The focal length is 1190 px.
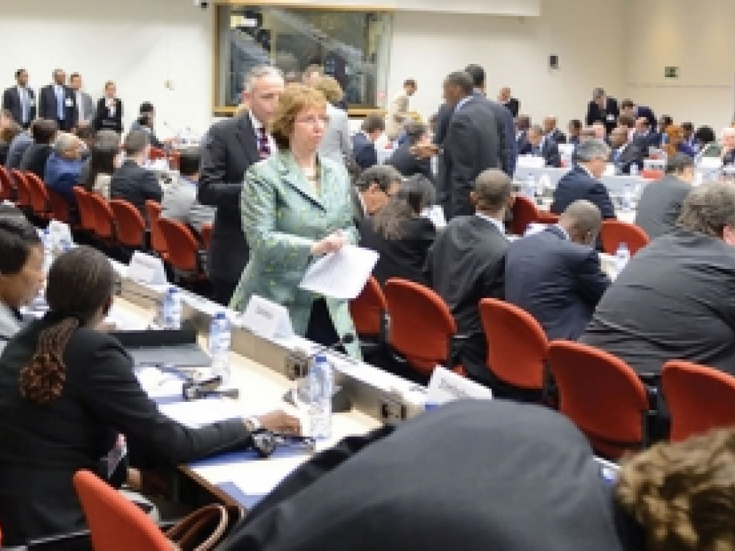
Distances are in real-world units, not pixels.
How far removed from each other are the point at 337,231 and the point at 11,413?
5.89 ft

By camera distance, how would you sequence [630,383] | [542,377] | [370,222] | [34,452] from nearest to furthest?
[34,452]
[630,383]
[542,377]
[370,222]

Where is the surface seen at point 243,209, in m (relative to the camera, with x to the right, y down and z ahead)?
(-0.46, -0.25, 4.43)

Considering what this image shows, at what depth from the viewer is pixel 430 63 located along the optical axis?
20652mm

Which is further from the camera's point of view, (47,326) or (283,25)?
(283,25)

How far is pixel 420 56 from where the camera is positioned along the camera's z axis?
67.3ft

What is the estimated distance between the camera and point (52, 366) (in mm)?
2823

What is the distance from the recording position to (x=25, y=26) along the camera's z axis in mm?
17513

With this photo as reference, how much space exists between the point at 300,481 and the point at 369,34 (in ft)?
62.1

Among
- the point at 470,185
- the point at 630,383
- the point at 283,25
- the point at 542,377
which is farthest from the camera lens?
the point at 283,25

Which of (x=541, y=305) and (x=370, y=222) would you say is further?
(x=370, y=222)

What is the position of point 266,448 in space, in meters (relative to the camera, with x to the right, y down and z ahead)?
(-0.27, 0.47, 3.22)

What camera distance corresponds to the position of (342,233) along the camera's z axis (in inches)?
170

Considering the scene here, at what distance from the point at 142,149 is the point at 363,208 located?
280 centimetres

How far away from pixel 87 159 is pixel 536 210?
3772 mm

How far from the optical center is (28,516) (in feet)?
9.45

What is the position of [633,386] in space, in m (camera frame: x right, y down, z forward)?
(0.89, 0.37, 4.00)

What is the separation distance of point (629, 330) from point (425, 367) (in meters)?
1.24

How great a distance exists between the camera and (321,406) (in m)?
3.57

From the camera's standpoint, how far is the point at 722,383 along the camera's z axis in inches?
144

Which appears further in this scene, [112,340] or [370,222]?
[370,222]

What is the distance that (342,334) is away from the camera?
4.59 m

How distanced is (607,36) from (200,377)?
20.0 metres
